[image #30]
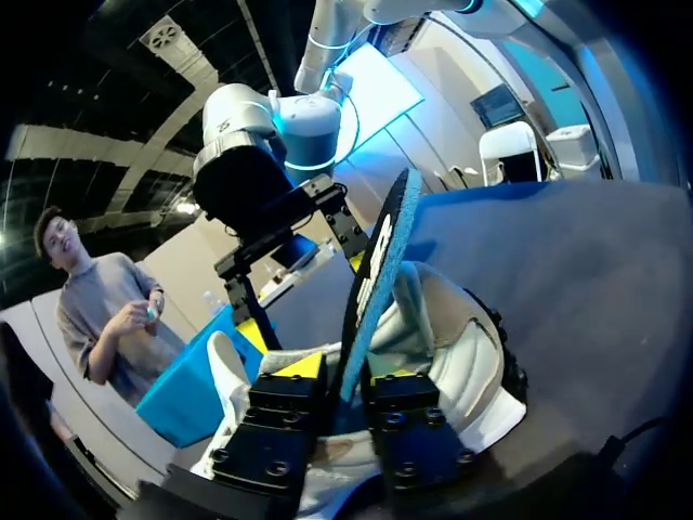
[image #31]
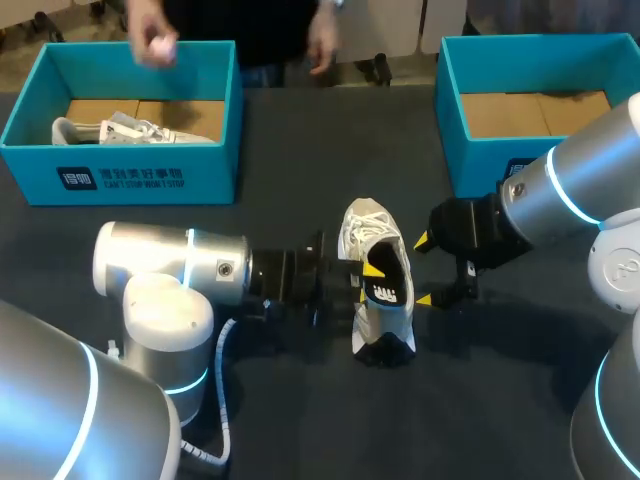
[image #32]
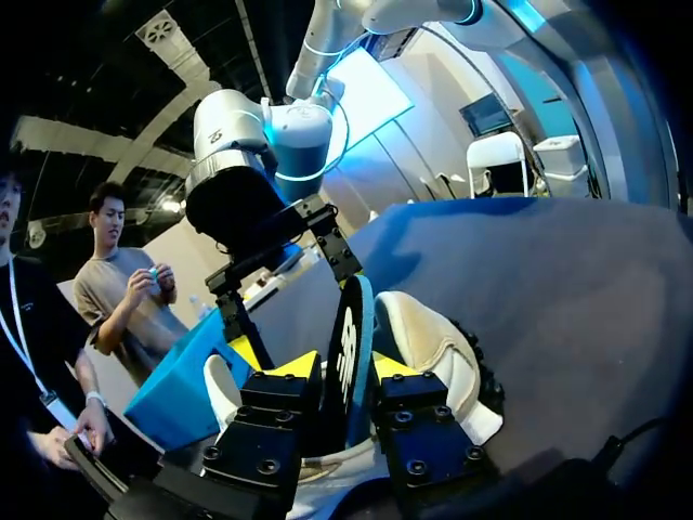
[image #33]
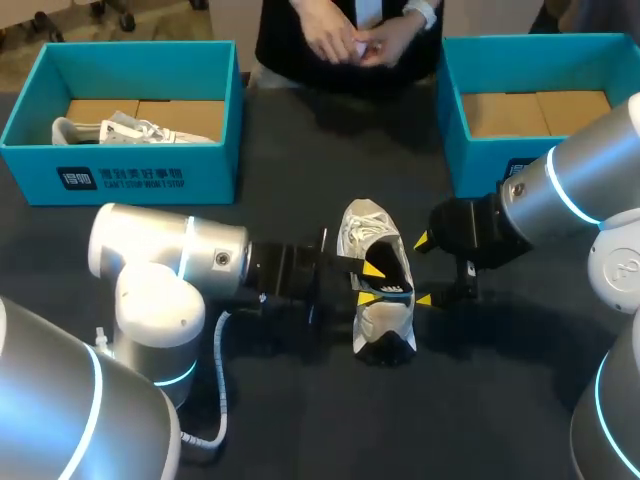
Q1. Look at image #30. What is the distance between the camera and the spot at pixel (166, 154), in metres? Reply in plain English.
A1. The distance from the camera to the spot at pixel (166, 154) comes out to 3.24 m.

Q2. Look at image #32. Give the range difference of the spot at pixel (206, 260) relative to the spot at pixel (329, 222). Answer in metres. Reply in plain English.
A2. The range offset of the spot at pixel (206, 260) beyond the spot at pixel (329, 222) is 2.12 m.

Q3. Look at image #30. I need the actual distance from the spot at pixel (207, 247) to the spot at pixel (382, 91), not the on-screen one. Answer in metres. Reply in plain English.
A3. As the crow flies, the spot at pixel (207, 247) to the spot at pixel (382, 91) is 2.39 m.

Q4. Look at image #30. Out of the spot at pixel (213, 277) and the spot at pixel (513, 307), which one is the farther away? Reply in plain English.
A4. Of the spot at pixel (213, 277) and the spot at pixel (513, 307), the more remote from the camera is the spot at pixel (213, 277).

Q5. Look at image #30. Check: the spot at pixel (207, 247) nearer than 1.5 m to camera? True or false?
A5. False.

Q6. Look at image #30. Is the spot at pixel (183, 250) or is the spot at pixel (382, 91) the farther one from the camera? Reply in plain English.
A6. Of the spot at pixel (183, 250) and the spot at pixel (382, 91), the one sitting further away is the spot at pixel (183, 250).

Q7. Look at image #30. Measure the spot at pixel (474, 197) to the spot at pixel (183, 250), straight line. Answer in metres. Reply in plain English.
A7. The spot at pixel (474, 197) and the spot at pixel (183, 250) are 2.71 m apart.

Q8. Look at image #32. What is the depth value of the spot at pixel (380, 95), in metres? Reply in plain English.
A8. Measured from the camera, the spot at pixel (380, 95) is 1.35 m away.

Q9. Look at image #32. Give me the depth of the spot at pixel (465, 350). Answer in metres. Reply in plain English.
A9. The picture puts the spot at pixel (465, 350) at a depth of 0.10 m.

